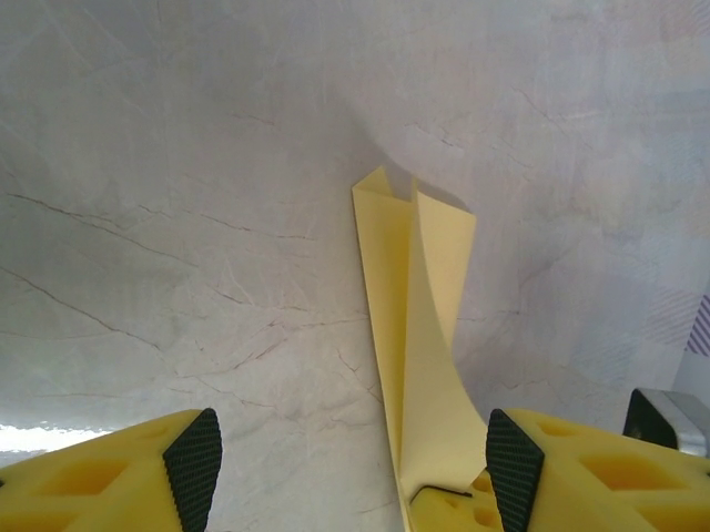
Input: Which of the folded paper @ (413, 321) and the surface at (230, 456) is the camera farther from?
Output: The folded paper @ (413, 321).
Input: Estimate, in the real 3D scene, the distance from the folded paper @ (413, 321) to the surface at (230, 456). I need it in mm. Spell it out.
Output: Ninety-one millimetres.
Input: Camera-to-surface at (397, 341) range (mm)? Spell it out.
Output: One hundred ninety-three millimetres.
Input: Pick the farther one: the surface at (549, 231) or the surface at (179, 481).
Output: The surface at (549, 231).
